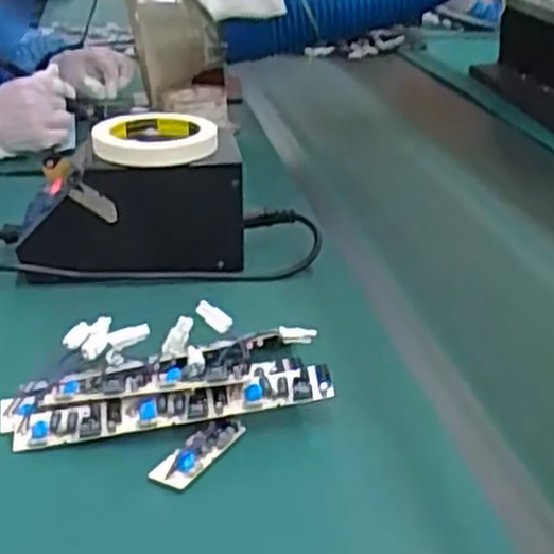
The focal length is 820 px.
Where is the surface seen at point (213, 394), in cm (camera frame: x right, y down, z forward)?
(-3.8, 7.1, 50.1)

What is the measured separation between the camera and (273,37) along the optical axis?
1081mm

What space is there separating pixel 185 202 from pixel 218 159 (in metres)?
0.04

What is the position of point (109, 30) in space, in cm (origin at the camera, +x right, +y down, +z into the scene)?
(-32.2, -47.6, 159.2)

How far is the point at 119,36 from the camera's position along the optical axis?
159.2 centimetres

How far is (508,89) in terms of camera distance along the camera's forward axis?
4.493 ft

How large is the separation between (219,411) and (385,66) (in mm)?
1353

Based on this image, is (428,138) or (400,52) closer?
(428,138)

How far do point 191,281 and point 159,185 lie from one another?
0.09 meters

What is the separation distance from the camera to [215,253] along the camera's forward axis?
0.70 m

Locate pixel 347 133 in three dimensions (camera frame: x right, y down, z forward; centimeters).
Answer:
(10.3, -20.9, 118.4)

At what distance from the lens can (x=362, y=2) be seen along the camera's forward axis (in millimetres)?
1145

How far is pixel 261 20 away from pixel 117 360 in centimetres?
65.4

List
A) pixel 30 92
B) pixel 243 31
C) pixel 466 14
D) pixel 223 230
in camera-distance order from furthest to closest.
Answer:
pixel 466 14 > pixel 243 31 > pixel 30 92 > pixel 223 230

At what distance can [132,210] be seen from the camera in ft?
2.26

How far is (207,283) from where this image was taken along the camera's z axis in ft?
2.31

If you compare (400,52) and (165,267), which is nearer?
(165,267)

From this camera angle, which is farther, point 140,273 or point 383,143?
point 383,143

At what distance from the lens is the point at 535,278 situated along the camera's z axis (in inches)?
28.81

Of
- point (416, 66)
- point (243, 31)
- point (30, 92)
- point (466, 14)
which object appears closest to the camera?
point (30, 92)

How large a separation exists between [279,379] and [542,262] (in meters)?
0.37

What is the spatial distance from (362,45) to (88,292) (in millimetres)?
1105

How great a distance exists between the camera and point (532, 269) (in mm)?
749
